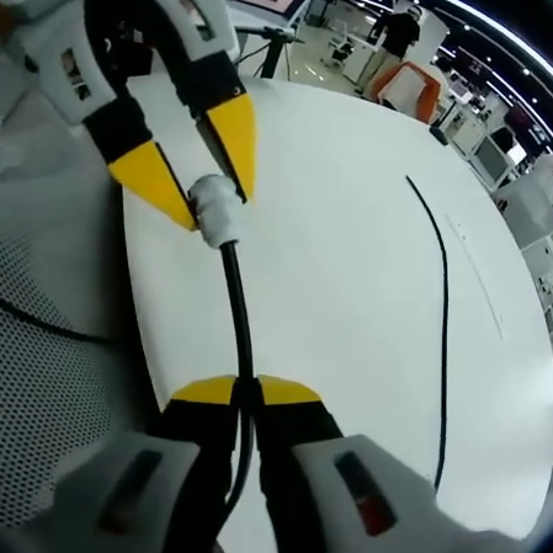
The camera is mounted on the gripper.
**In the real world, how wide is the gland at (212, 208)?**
0.020 meters

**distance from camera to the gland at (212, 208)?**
0.107 meters

